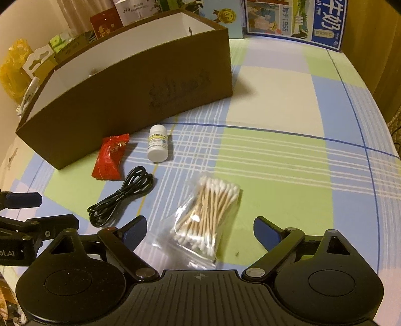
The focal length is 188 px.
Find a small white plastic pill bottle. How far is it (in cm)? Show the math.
Position in the image: (158, 146)
Edge pixels: (147, 143), (168, 143)
Apparent span = 168 - 147 = 21 px
True span ≈ 2.6 cm
Depth = focal length · true span / apparent span = 188 · 2.6 / 21 = 23.3 cm
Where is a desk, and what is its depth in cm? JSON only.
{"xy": [288, 162], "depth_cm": 21.2}
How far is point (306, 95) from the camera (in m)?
0.263
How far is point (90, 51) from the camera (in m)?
0.310
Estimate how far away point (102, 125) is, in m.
0.244
